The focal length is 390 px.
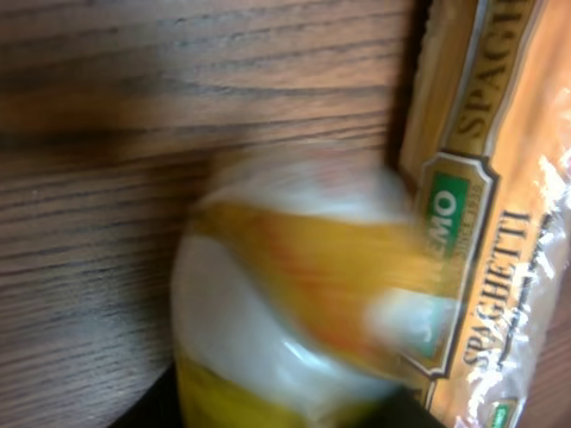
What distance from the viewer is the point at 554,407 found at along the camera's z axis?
286 mm

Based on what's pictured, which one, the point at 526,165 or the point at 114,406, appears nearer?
the point at 526,165

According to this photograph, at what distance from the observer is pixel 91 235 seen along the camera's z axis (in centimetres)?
12.3

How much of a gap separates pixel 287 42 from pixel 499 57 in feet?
0.20

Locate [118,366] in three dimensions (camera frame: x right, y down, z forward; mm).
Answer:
(-63, 58, 143)

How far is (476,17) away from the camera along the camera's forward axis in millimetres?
115

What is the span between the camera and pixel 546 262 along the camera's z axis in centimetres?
12.2

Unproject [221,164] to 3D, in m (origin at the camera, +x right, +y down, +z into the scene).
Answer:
(-0.022, -0.017, 0.132)

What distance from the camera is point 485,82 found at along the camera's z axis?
113 millimetres

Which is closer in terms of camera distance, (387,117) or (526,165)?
(526,165)

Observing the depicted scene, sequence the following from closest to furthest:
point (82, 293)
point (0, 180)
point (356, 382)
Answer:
point (356, 382)
point (0, 180)
point (82, 293)

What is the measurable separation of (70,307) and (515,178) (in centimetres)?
14.6

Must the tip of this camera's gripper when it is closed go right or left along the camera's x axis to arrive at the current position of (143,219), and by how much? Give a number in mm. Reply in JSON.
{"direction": "left", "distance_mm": 43}

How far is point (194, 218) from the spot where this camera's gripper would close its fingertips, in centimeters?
5.8

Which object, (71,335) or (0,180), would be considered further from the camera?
(71,335)

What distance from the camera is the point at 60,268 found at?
12.3 cm

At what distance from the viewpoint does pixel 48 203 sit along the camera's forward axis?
0.12m

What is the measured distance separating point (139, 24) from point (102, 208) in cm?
5.7

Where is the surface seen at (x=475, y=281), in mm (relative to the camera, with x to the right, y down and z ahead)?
(61, 22, 127)

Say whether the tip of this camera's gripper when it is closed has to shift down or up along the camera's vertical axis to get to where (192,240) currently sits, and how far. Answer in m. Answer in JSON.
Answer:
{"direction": "up", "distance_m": 0.024}

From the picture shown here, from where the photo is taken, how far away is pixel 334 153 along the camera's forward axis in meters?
0.15

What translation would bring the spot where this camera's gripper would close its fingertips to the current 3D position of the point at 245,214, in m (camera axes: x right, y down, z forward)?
(-0.009, -0.034, 0.038)

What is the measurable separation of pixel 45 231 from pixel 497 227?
0.14 meters

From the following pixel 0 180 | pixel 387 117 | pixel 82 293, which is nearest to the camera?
pixel 0 180

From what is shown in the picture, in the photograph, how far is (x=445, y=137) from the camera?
0.12m

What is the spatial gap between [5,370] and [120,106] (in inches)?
3.90

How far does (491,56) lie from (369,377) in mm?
95
